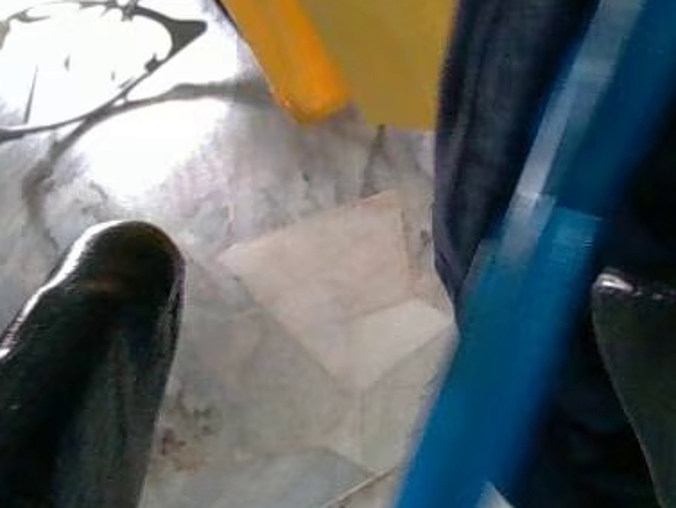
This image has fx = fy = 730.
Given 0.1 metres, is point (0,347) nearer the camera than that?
yes
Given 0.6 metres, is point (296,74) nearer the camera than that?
no
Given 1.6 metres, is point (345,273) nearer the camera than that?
yes
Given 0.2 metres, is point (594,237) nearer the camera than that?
yes
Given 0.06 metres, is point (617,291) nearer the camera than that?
no
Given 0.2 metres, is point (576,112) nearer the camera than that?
yes
